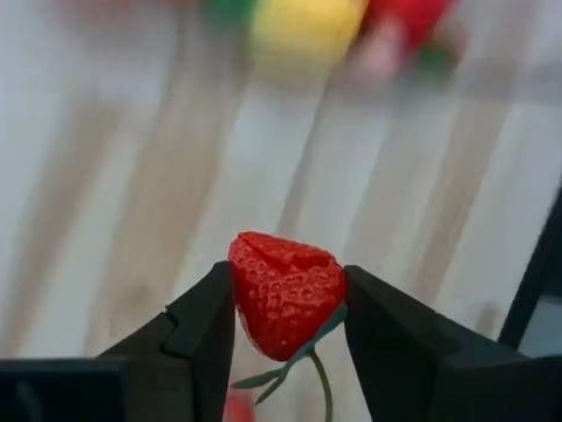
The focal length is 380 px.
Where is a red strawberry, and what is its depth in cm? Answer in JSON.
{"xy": [289, 279], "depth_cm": 9.4}
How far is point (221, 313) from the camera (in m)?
0.080
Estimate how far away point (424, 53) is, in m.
0.221
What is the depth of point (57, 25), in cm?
18.1
